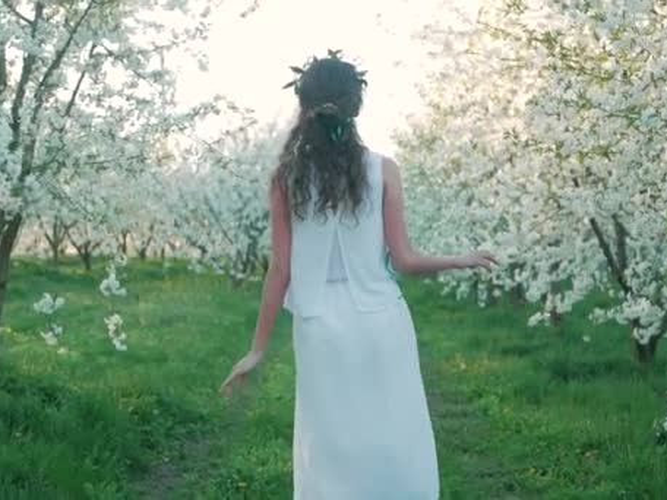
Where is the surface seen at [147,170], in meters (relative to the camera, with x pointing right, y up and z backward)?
(-1.57, 0.67, -9.76)

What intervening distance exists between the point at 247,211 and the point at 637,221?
30.8 metres

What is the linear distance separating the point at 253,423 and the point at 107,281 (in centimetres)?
186

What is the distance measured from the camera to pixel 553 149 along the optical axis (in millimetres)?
8980

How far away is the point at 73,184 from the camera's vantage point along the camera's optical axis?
990 cm

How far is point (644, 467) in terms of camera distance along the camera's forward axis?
7423 mm

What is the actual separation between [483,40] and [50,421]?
6.04 m

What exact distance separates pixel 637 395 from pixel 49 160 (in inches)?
214

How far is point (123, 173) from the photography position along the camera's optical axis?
32.1 ft

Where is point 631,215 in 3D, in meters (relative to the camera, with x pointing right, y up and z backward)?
(2.73, 0.32, -10.64)

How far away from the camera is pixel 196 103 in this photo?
1030 cm

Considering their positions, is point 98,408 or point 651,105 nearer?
point 651,105

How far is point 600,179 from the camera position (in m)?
11.5

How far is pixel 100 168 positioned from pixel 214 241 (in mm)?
12936

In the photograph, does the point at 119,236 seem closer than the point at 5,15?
No

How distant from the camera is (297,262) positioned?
14.9 feet

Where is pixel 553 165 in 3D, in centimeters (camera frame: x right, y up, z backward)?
(217, 83, -1144)

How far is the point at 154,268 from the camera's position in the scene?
44.1 metres

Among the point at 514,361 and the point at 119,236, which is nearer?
the point at 119,236

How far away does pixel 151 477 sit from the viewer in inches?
327

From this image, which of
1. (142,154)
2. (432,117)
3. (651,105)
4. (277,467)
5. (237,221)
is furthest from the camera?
(237,221)

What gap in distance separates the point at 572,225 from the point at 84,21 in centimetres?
535

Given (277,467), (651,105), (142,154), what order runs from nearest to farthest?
(651,105), (277,467), (142,154)
